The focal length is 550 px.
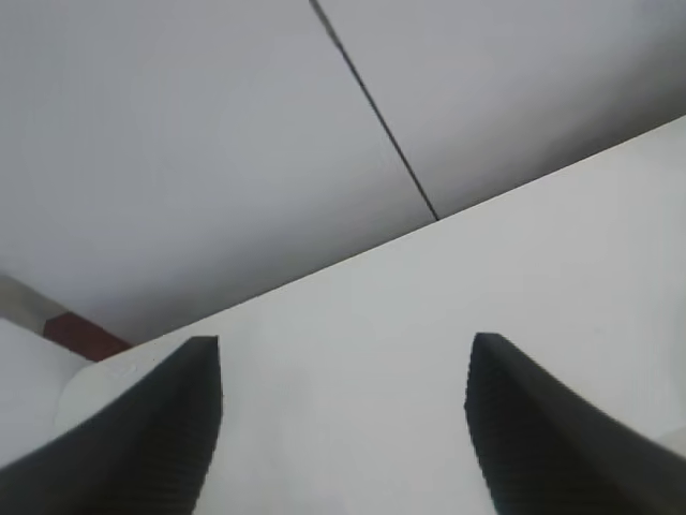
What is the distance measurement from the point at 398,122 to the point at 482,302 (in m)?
0.171

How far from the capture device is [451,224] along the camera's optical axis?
47.4 cm

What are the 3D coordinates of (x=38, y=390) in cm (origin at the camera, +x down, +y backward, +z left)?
(14.4, -54.9, 30.6)

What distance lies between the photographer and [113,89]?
0.419 m

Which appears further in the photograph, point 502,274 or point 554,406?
point 502,274

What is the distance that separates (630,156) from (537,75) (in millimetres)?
98

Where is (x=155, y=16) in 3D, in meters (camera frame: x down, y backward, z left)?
(-0.156, -0.385, 0.134)

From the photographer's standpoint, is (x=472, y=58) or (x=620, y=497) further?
(x=472, y=58)

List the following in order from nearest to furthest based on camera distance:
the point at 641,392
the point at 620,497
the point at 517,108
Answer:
1. the point at 620,497
2. the point at 641,392
3. the point at 517,108

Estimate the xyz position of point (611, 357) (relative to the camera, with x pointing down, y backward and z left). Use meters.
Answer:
(0.073, -0.353, -0.166)

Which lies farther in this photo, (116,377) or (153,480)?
(116,377)

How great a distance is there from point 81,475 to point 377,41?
0.399 m

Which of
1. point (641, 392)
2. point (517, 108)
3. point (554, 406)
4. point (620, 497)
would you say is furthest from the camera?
point (517, 108)

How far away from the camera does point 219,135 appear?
18.34 inches

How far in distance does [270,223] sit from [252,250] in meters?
0.045

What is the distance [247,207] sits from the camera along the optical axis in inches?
21.01

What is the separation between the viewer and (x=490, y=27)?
422mm

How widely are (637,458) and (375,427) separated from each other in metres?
0.339

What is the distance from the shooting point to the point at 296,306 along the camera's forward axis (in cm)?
49.6

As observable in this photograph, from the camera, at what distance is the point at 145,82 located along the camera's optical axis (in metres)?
0.419

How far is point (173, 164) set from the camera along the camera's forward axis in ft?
1.582

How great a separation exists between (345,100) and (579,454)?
1.343 feet

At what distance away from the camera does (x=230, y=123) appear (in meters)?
0.458
